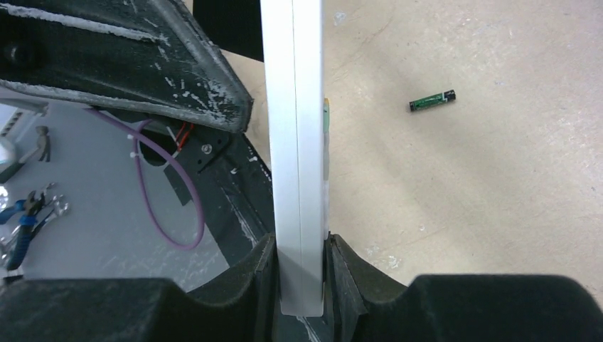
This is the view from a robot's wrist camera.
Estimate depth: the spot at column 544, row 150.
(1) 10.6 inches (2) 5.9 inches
1
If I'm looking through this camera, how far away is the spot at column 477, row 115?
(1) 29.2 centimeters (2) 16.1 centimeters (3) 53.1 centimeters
1
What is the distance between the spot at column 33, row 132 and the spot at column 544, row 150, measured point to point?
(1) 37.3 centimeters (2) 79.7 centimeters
2
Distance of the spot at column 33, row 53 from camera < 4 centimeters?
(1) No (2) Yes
1
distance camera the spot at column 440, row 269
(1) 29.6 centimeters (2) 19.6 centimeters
1
